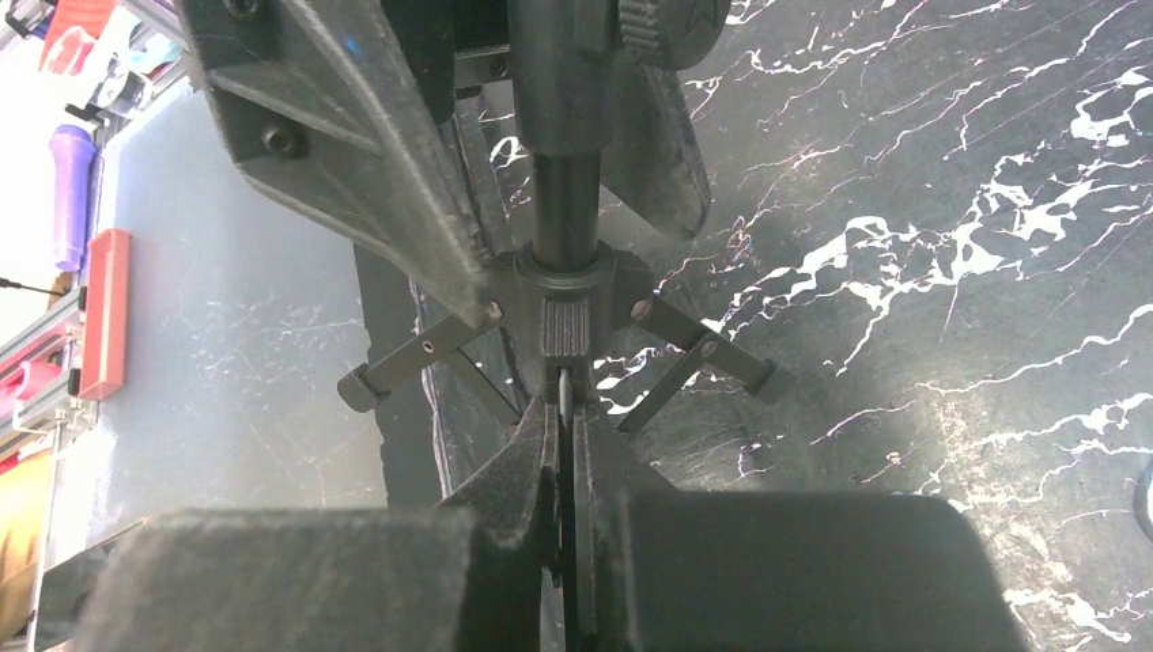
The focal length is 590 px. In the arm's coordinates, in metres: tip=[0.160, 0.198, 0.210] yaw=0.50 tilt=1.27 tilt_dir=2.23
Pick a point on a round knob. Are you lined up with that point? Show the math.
Round knob: pixel (679, 37)
Spot straight below the gripper: (570, 407)
Offset right in the image ≈ 0.047 m
Offset up in the image ≈ 0.051 m
Image right, in the arm's axes = (cos(yaw), sin(yaw)) = (cos(0.50), sin(0.50)) = (0.878, 0.479)
Image up, in the arm's axes = (-sin(yaw), cos(yaw)) = (-0.479, 0.878)
Move = offset right × image right + offset up × image up = 0.047 × (0.878, 0.479) + 0.051 × (-0.479, 0.878) = (0.017, 0.067) m
Goal = tip + move = (0.160, 0.198) + (0.017, 0.067) = (0.177, 0.265) m
Length of the move = √(0.017² + 0.067²) = 0.069 m
Lined up (within 0.02 m)? 0.069 ≥ 0.02, so no
